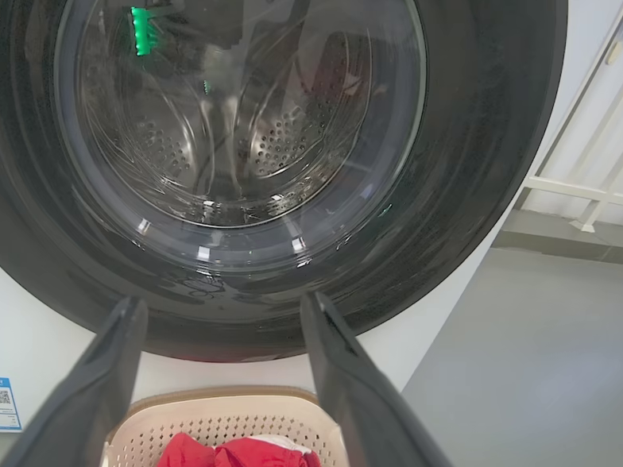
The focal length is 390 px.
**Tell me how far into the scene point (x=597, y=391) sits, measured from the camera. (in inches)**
33.8 inches

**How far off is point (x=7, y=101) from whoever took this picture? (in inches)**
9.1 inches

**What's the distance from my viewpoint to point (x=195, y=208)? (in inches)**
14.2 inches

